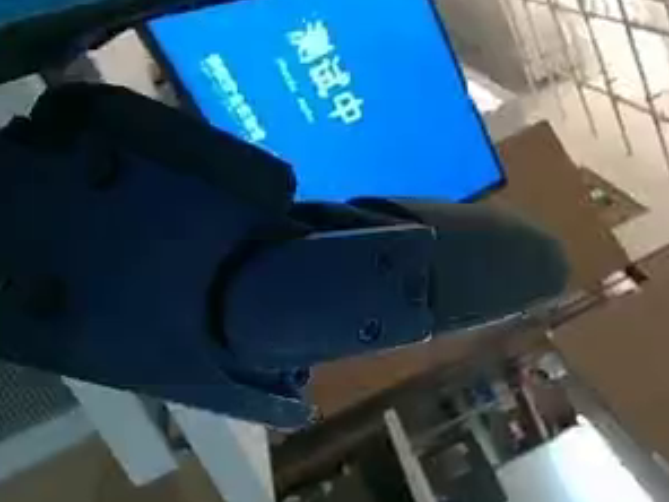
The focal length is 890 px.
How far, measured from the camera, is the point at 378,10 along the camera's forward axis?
110.0 cm

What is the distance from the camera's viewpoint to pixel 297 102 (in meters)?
1.12

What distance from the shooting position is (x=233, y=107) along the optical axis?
109.5 cm

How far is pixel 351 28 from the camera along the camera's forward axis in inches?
43.29

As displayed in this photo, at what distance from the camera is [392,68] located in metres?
1.14
